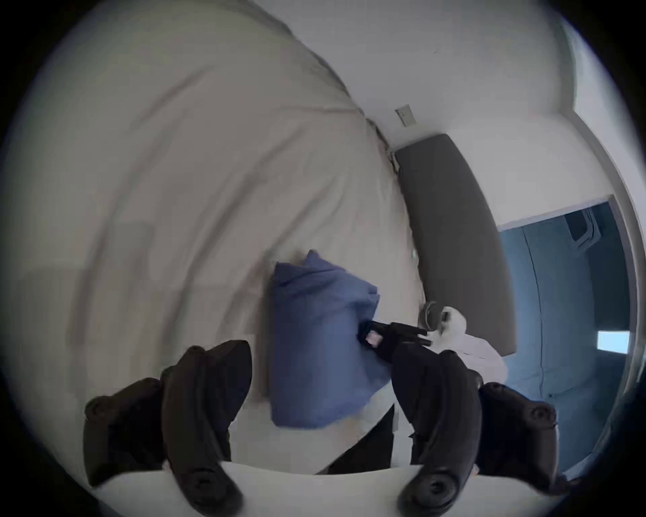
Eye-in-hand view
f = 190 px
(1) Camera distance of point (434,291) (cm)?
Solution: 88.4cm.
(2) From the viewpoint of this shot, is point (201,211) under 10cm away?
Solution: No.
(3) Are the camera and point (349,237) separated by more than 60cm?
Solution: No.
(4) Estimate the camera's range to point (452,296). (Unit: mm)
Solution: 819mm.
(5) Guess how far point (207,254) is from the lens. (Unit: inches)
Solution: 5.9in.
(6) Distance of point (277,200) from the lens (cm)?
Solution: 23.6cm.
